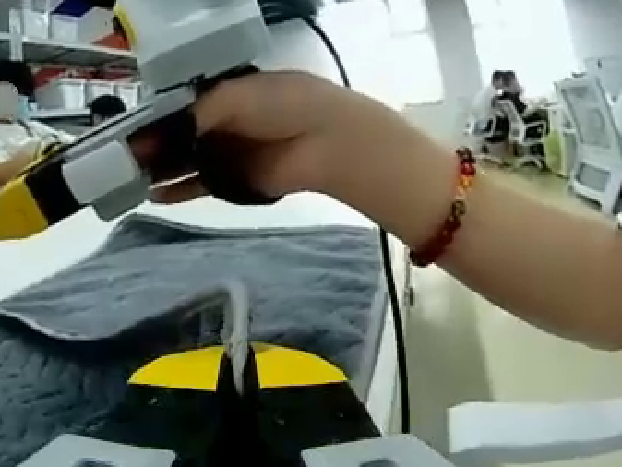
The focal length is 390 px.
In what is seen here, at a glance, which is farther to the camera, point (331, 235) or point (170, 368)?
point (331, 235)

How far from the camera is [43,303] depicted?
0.283 m

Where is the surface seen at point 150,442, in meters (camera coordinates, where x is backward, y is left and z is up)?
(-0.065, 0.029, -0.043)

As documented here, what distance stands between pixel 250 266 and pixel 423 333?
1509 millimetres

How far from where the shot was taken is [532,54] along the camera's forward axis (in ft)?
15.761

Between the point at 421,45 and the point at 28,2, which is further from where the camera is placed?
the point at 421,45

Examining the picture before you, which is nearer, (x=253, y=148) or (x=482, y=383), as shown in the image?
(x=253, y=148)

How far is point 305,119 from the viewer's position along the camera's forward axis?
18.1cm

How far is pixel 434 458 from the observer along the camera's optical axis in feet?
0.207

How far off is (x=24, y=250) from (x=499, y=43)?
6.210 metres

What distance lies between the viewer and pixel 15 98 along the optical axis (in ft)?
3.953

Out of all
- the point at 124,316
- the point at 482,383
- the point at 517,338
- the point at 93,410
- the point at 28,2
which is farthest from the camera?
the point at 28,2

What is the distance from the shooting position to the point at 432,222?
0.192 m

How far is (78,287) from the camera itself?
1.064 ft

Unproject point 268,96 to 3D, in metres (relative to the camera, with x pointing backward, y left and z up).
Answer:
(-0.175, 0.019, 0.064)

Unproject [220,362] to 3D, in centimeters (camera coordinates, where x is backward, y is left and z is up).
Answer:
(-10.0, 2.3, -3.6)

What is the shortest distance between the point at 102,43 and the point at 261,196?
438.8 cm

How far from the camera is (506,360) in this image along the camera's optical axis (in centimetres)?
136.4

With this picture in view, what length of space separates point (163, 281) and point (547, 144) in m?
4.548

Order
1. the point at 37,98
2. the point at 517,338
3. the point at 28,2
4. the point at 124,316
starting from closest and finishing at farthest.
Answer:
the point at 124,316 → the point at 517,338 → the point at 28,2 → the point at 37,98

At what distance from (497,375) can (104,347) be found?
146.8cm

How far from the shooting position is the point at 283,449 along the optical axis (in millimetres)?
70

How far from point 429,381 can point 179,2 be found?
1.488 m
